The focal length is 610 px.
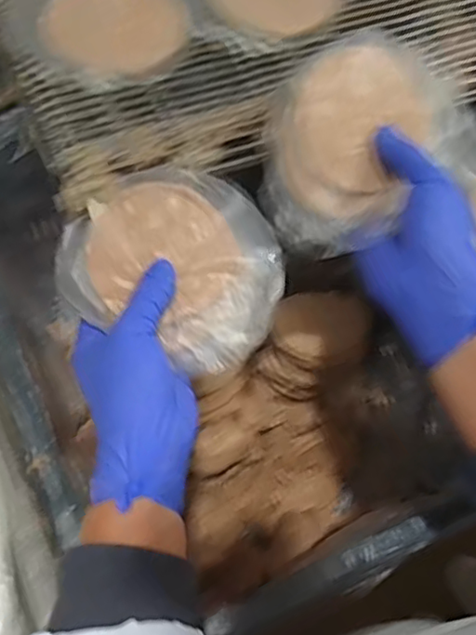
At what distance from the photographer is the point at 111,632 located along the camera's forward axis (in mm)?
259

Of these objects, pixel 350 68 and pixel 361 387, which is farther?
pixel 361 387

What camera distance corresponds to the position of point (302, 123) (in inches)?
15.50

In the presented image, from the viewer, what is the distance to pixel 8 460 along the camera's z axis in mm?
457

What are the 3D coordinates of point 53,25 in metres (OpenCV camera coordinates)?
(-0.117, -0.180, 0.417)

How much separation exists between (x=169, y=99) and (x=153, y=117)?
0.017m

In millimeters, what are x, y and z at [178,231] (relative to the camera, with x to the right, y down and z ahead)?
(-37, -49, 381)

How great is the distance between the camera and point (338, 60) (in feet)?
1.304

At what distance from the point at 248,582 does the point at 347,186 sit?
388 mm

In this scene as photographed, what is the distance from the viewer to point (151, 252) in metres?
0.377

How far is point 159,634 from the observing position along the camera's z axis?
26.7 cm

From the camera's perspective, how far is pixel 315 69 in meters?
0.395

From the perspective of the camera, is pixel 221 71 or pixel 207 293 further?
pixel 221 71

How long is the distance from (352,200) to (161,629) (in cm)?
27.7

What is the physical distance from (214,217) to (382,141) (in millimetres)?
114

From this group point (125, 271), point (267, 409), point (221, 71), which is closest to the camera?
point (125, 271)

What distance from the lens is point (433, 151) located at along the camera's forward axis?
1.350ft

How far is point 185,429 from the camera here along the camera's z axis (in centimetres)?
34.1

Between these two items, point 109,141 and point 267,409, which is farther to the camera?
point 267,409

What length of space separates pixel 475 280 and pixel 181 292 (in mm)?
168

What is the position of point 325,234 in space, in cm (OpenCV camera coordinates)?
(5.6, -5.0, 40.2)

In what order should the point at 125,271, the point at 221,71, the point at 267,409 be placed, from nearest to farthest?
the point at 125,271
the point at 221,71
the point at 267,409

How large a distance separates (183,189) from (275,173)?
0.060m
